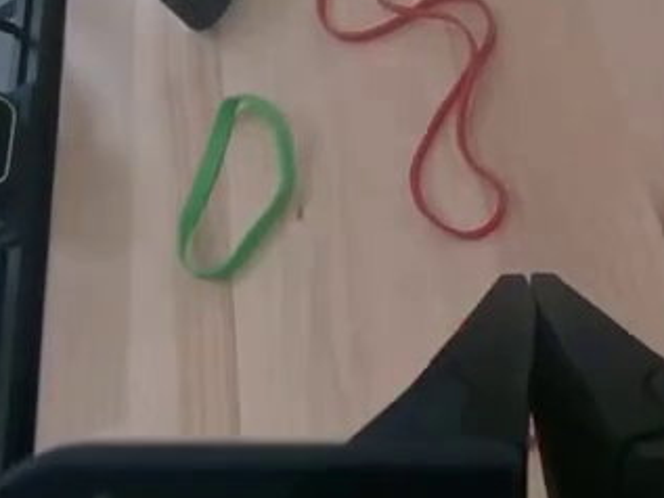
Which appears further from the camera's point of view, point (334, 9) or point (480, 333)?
point (334, 9)

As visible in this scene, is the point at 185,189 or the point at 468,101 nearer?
the point at 468,101

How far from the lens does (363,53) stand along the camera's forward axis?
0.804 feet

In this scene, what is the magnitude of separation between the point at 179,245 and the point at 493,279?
4.79 inches

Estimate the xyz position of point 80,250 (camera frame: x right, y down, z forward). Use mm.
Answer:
(-97, 0, 293)

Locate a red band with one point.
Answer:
(470,70)

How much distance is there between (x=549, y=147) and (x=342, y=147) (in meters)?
0.074

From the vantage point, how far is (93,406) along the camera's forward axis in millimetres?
263

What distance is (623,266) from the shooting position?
17.4cm

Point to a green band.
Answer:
(235, 183)

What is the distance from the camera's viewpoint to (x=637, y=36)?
0.190 m

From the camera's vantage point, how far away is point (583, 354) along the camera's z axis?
76mm

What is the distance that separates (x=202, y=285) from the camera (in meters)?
0.253

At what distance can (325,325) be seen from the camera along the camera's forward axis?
0.723 ft

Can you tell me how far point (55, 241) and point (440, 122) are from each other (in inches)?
6.78

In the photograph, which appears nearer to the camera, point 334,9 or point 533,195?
point 533,195

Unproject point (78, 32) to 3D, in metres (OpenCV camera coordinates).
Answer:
(-0.117, -0.103, 0.343)

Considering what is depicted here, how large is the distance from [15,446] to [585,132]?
233 mm

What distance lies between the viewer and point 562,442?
0.082 meters
